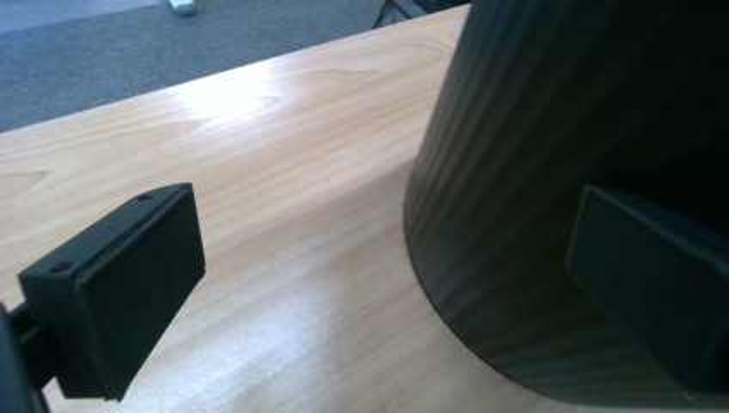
Operator: Tell me the distance from the camera to the point at [606, 240]. A rough figure will do.
Robot: 8 centimetres
Operator: Give me the depth of the point at [647, 186]. A rough figure will do.
Robot: 8 centimetres
Operator: In this picture, how far from the camera is the point at [602, 61]? A rough figure will do.
Robot: 8 centimetres
Operator: If I'm looking through this camera, how far away is the point at [396, 357]? A rough figure will do.
Robot: 19 centimetres
Operator: Determine whether the point at [654, 326] or the point at [81, 160] is closer to the camera.
Robot: the point at [654, 326]
